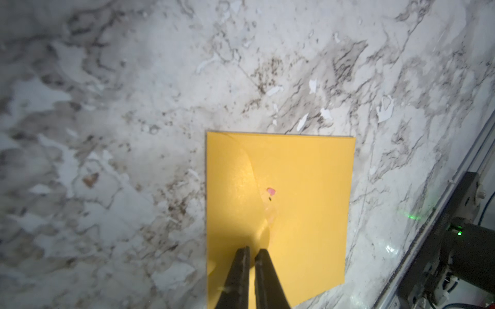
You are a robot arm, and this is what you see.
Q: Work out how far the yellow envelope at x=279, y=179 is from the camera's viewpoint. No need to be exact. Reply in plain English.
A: Somewhere near 4 in.
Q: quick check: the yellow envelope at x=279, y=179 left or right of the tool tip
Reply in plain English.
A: Looks like right.
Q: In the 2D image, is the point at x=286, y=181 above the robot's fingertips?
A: Yes.
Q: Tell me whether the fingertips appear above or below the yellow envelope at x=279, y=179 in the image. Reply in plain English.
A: In the image, the fingertips are below the yellow envelope at x=279, y=179.
